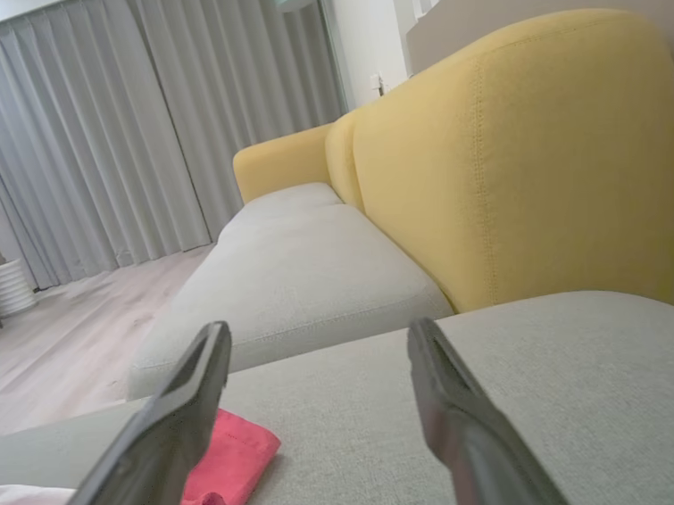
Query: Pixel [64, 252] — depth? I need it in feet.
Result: Roughly 12.6ft.
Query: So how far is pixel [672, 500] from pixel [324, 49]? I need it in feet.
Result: Approximately 12.9ft.
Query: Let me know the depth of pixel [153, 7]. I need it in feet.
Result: Close to 11.6ft.
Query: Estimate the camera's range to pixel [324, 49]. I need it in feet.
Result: Looks like 12.3ft.
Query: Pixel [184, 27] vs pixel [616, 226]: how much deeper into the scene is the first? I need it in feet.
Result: 9.7ft, approximately.
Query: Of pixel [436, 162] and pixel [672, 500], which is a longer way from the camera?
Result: I'd go with pixel [436, 162].
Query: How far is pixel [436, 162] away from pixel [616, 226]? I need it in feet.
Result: That's roughly 0.9ft.
